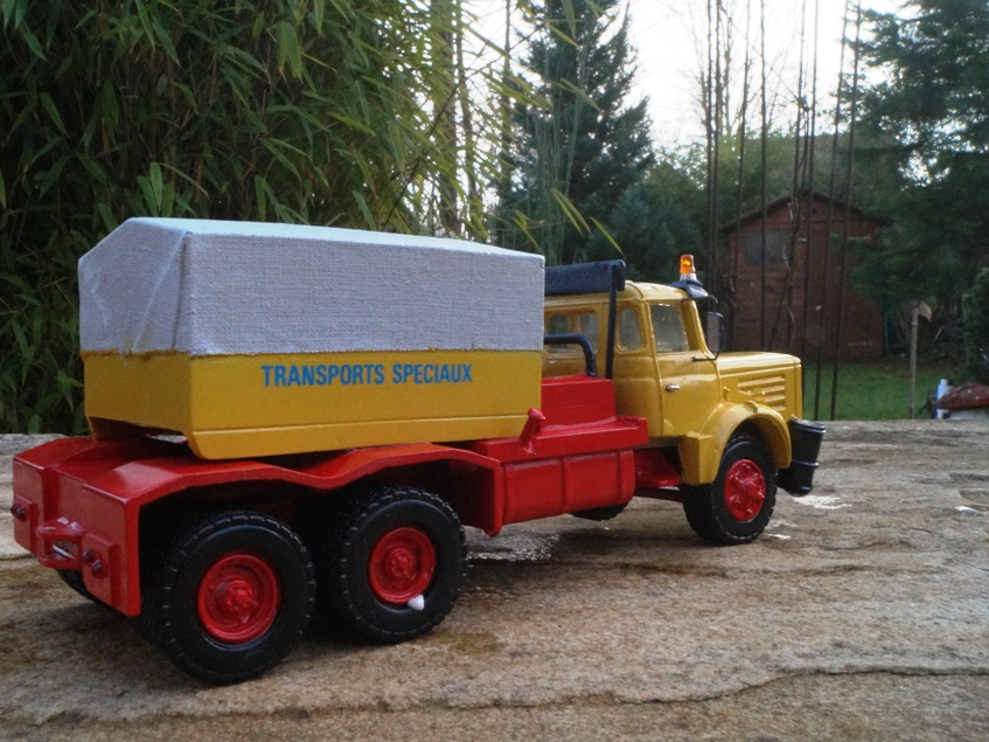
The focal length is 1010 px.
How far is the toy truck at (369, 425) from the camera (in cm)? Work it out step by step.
Endpoints: (37, 446), (806, 493)
True size ≈ 19.6 cm
Size in the image = sqrt((806 - 37)^2 + (493 - 446)^2) = 770 px
Depth = focal length * true size / size in the image = 1010 * 19.6 / 770 = 25.7 cm
